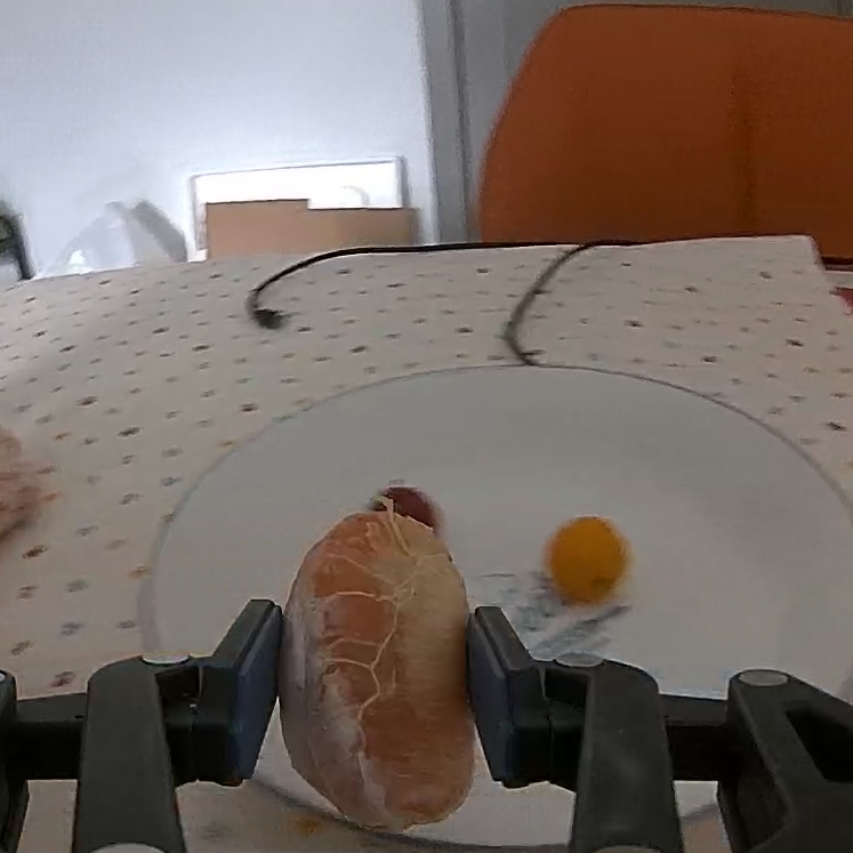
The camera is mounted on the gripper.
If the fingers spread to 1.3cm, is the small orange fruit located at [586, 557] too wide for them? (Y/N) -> Y.
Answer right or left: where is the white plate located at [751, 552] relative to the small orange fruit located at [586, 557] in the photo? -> Right.
